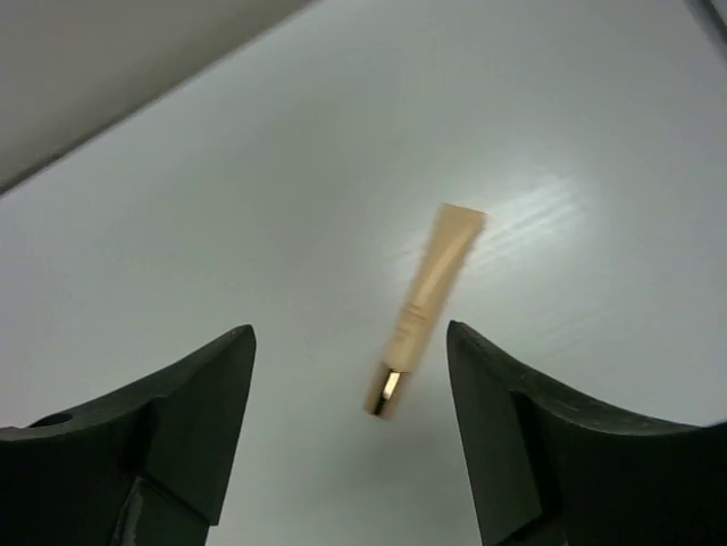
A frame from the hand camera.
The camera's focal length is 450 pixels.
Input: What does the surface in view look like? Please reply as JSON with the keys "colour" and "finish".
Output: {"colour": "pale grey-white", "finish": "smooth and slightly glossy"}
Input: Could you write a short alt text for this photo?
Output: A slender tan object with a shiny metallic-looking end lies between two dark gripper fingers.
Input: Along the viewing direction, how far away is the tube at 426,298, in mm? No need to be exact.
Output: 256 mm
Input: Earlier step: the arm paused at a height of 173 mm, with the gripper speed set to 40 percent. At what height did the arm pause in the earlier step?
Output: The arm paused at a height of 173 mm.
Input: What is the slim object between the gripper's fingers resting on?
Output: It is lying on a smooth, pale surface.
